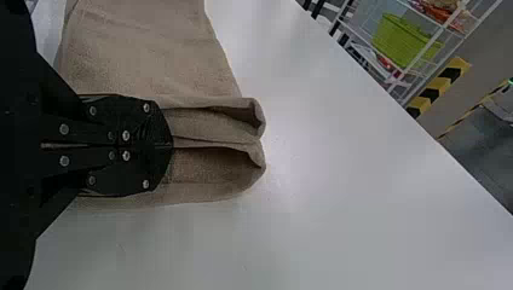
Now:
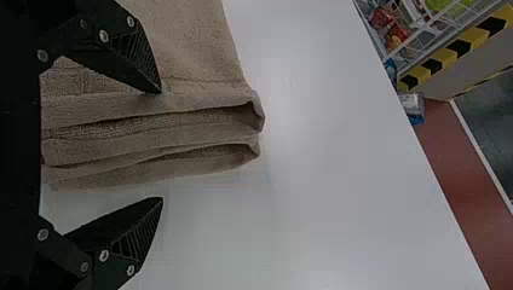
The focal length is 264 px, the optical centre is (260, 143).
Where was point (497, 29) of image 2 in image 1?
[456, 76]
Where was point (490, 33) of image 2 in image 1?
[451, 80]
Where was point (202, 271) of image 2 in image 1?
[332, 228]
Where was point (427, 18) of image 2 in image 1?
[397, 74]
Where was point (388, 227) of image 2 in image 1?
[449, 205]
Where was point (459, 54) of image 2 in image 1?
[431, 100]
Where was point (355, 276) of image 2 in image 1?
[441, 239]
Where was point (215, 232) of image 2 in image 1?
[329, 202]
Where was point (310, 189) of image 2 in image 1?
[379, 176]
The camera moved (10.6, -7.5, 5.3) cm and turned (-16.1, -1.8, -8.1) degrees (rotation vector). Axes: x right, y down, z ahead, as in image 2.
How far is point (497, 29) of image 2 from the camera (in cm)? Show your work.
Match in image 1: (456, 76)
Lens distortion: small
Without the rotation = (456, 76) rotated by (16.1, 1.8, 8.1) degrees = (505, 20)
Shift in y = 20 - 29 = -9 px, too small to triangulate
Depth: about 163.9 cm
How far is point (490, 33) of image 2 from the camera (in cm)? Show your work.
Match in image 1: (451, 80)
Lens distortion: small
Without the rotation = (451, 80) rotated by (16.1, 1.8, 8.1) degrees = (498, 25)
Shift in x = 498 - 490 = 8 px, too small to triangulate
Depth: about 166.6 cm
